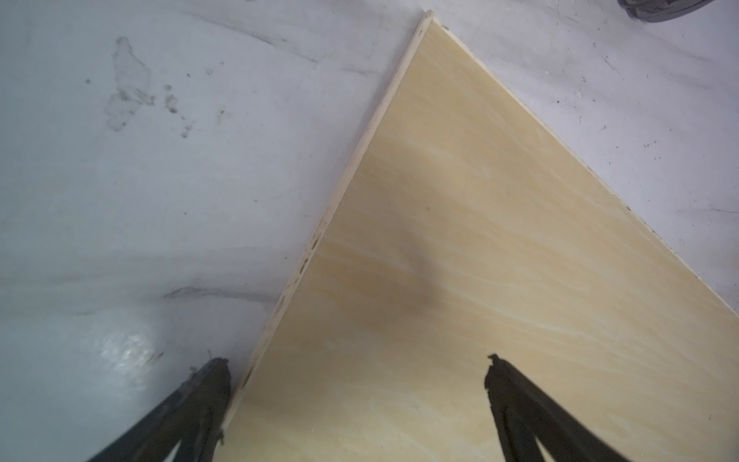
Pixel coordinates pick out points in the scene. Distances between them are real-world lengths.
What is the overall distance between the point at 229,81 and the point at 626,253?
0.837ft

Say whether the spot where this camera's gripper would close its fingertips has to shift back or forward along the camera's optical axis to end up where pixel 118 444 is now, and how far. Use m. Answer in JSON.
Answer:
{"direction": "back", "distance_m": 0.036}

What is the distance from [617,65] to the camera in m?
0.184

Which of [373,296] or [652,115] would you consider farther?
[652,115]

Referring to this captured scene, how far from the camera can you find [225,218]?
98 mm

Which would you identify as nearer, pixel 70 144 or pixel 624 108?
pixel 70 144

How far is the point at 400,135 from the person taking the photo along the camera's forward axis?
4.61 inches

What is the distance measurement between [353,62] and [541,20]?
0.128 m

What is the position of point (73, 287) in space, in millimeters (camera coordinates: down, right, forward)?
(18, -93, 82)

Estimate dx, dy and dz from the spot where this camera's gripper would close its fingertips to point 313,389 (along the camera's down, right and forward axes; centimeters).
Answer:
(1.1, -2.1, 0.9)

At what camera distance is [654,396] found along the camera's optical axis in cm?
19.6

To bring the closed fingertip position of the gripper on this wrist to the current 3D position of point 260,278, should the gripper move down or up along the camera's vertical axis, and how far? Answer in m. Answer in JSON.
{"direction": "up", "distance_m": 0.032}

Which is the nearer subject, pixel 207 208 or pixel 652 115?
pixel 207 208

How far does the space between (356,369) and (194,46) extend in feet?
0.433

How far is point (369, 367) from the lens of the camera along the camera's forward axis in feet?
0.369

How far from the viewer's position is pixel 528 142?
143 millimetres

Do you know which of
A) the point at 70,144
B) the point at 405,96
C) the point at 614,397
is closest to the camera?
the point at 70,144

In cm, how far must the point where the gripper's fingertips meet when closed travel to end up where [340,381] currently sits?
1.9

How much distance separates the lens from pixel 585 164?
0.558ft

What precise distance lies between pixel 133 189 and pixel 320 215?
0.209 ft

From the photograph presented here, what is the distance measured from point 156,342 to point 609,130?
281mm

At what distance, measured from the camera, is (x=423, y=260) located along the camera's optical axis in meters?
0.121

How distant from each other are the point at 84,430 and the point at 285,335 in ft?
0.217

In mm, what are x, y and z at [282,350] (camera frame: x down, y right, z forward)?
(45, -32, 101)

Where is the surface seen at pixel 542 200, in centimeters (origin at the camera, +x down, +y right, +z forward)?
(-1.4, 10.1, 14.7)

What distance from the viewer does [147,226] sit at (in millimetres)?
89

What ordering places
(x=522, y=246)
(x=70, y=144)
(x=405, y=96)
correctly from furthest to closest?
(x=522, y=246) > (x=405, y=96) > (x=70, y=144)
